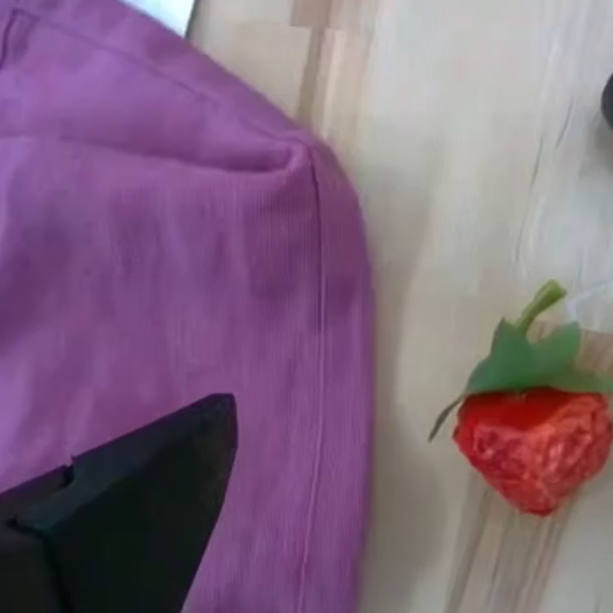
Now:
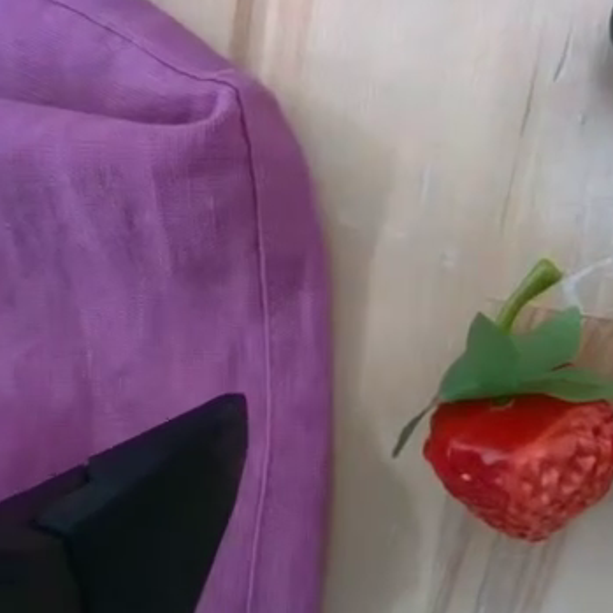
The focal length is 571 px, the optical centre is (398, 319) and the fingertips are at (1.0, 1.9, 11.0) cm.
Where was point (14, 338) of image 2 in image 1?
[113, 343]
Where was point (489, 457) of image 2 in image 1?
[507, 435]
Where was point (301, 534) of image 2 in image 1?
[348, 508]
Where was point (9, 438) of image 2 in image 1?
[104, 424]
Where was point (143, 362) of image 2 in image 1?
[217, 364]
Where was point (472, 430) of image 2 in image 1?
[494, 415]
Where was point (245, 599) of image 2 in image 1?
[300, 566]
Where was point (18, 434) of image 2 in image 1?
[111, 421]
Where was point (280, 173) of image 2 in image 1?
[340, 213]
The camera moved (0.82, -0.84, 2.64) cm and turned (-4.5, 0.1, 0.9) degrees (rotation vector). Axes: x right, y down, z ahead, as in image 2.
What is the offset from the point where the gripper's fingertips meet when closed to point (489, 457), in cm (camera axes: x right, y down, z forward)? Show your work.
Same point in image 1: (507, 435)
Lens distortion: small
Corrected for the turn = (507, 435) rotated by (4.5, -0.1, -0.9) degrees = (506, 387)
Disparity in y = 387 - 457 = -70 px
Pixels from centre = 387 - 319 = 68 px
Depth = (focal length * move down - pixels from centre * move ahead) / disparity = (571 * (-0.84) - 68 * 2.64) / (-70) = (-479.64 - 179.52) / (-70) = -659.16 / (-70) = 9.4 cm
Right of the camera = (x - centre x) * depth / focal length = (489 - 398) * 9.4 / 571 = 1.5 cm
Down from the camera = (y - centre y) * depth / focal length = (457 - 319) * 9.4 / 571 = 2.3 cm
From the fingertips = (right, down, depth) - fingertips = (1.5, 2.3, 9.4) - (1.0, 1.9, 11.0) = (0.5, 0.4, -1.6) cm
Between the fingers? yes
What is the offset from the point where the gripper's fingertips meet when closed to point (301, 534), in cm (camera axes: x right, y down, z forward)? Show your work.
Same point in image 1: (348, 508)
Lens distortion: small
Corrected for the turn = (348, 508) rotated by (4.5, -0.1, -0.9) degrees = (351, 460)
Disparity in y = 460 - 534 = -74 px
Pixels from centre = 460 - 319 = 141 px
Depth = (focal length * move down - pixels from centre * move ahead) / disparity = (571 * (-0.84) - 141 * 2.64) / (-74) = (-479.64 - 372.24) / (-74) = -851.88 / (-74) = 11.5 cm
Right of the camera = (x - centre x) * depth / focal length = (301 - 398) * 11.5 / 571 = -2.0 cm
Down from the camera = (y - centre y) * depth / focal length = (534 - 319) * 11.5 / 571 = 4.3 cm
From the fingertips = (right, down, depth) - fingertips = (-2.0, 4.3, 11.5) - (1.0, 1.9, 11.0) = (-3.0, 2.4, 0.5) cm
Between the fingers? no
